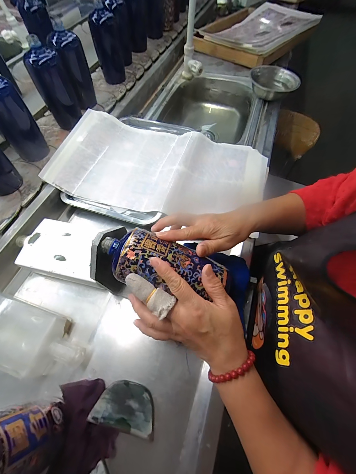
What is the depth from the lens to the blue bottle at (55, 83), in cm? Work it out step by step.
Edges: (32, 37), (75, 124)
Actual span parallel to the image plane ~ 26.2 cm
Span in pixels = sqrt((75 - 32)**2 + (124 - 37)**2) = 97 px
Focal length ~ 200 px
Depth = focal length * actual span / span in pixels = 200 * 26.2 / 97 = 54.0 cm
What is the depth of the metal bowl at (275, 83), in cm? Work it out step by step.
Edges: (251, 83), (300, 83)
Actual span parallel to the image plane ~ 16.8 cm
Span in pixels = 300 - 251 = 49 px
Depth = focal length * actual span / span in pixels = 200 * 16.8 / 49 = 68.6 cm
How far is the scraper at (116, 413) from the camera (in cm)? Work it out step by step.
Edges: (89, 413), (153, 432)
Actual span parallel to the image plane ~ 9.8 cm
Span in pixels = sqrt((153 - 89)**2 + (432 - 413)**2) = 67 px
Depth = focal length * actual span / span in pixels = 200 * 9.8 / 67 = 29.3 cm
